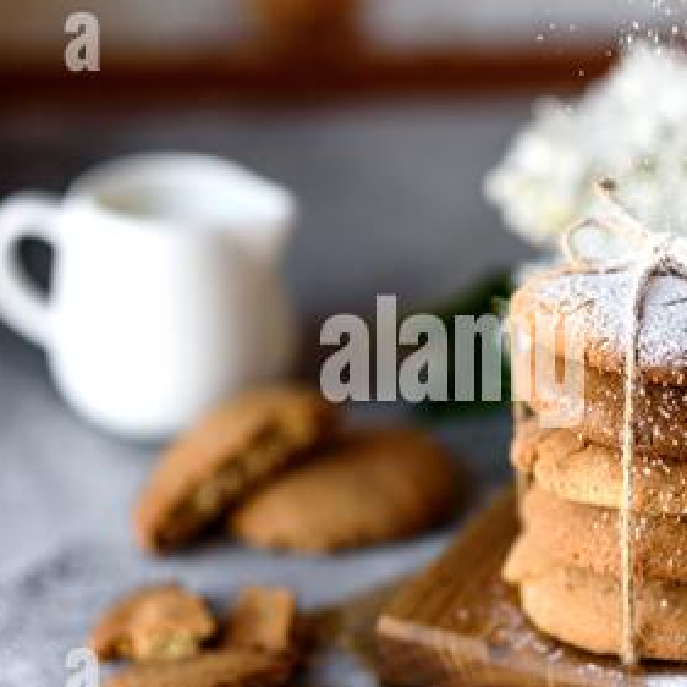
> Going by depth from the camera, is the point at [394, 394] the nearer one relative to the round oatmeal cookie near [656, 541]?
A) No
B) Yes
A
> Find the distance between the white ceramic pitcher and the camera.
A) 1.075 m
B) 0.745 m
B
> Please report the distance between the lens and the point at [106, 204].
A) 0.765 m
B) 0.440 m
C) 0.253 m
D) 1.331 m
A
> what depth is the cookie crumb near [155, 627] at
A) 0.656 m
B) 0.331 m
A
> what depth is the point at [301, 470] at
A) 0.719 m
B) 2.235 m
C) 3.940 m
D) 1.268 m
A
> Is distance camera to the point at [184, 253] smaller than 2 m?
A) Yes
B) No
A
